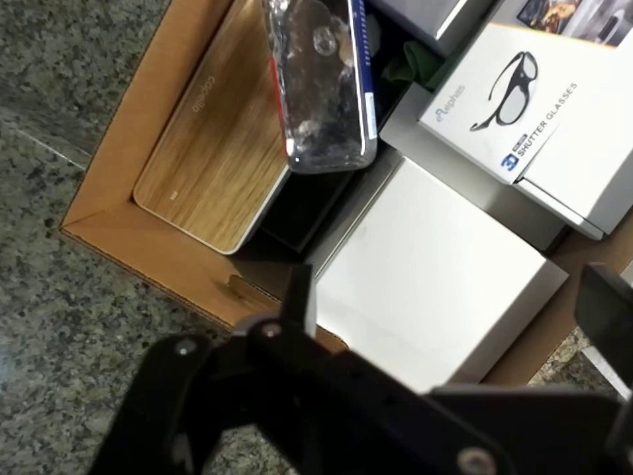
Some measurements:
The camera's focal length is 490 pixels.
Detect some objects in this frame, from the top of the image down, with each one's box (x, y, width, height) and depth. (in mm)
1. green cloth: [381, 40, 77, 52], 365 mm
2. white box: [379, 83, 186, 168], 373 mm
3. white box: [309, 149, 258, 243], 339 mm

